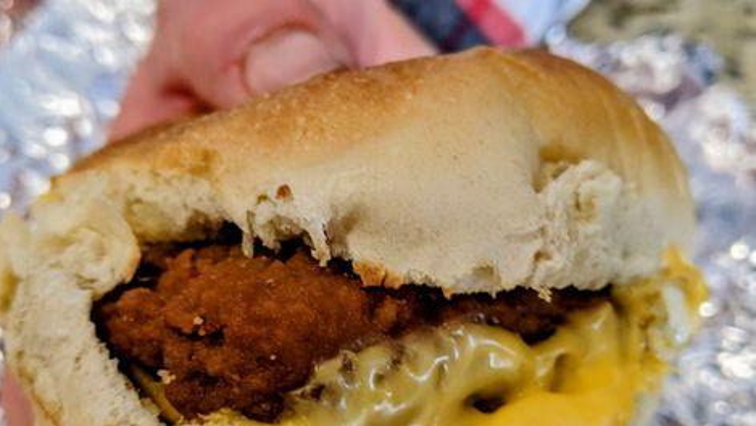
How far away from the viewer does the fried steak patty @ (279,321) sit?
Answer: The camera is 19.9 centimeters from the fried steak patty @ (279,321).
